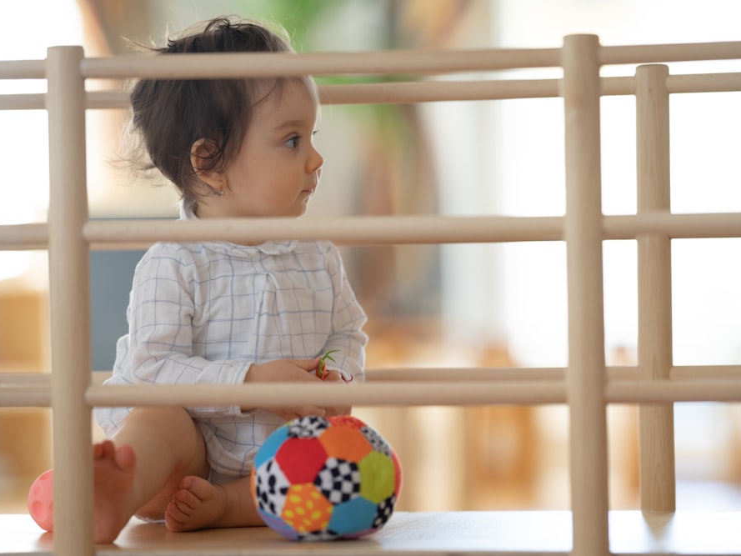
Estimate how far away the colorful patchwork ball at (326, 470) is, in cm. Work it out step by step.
Opposite edges: (251, 478), (401, 478)
Physical span ≈ 13.2 cm
Apparent span = 401 - 251 = 150 px
Focal length ≈ 2160 px
Distance from the camera = focal length × physical span / apparent span = 2160 × 13.2 / 150 = 190.1 cm
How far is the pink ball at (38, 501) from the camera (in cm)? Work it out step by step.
Opposite edges: (48, 469), (48, 532)
Physical span ≈ 5.9 cm
Apparent span = 532 - 469 = 63 px
Distance from the camera = focal length × physical span / apparent span = 2160 × 5.9 / 63 = 202.3 cm
